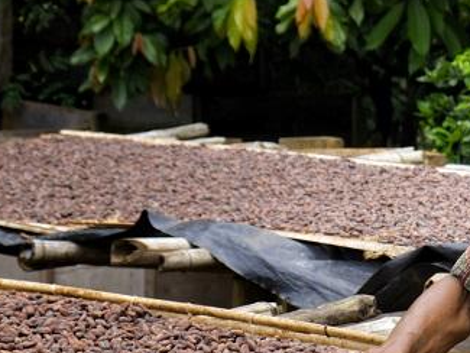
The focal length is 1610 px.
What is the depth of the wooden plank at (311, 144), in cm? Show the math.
Edge pixels: (278, 144), (344, 142)
Actual span ≈ 28.3 cm
Apparent span = √((344 - 278)² + (144 - 142)²) = 66 px
Depth = focal length × actual span / apparent span = 1610 × 28.3 / 66 = 690.3 cm
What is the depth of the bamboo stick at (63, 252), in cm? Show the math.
Edge pixels: (17, 257), (109, 257)
Actual span ≈ 24.1 cm
Apparent span = 109 - 17 = 92 px
Depth = focal length × actual span / apparent span = 1610 × 24.1 / 92 = 421.8 cm
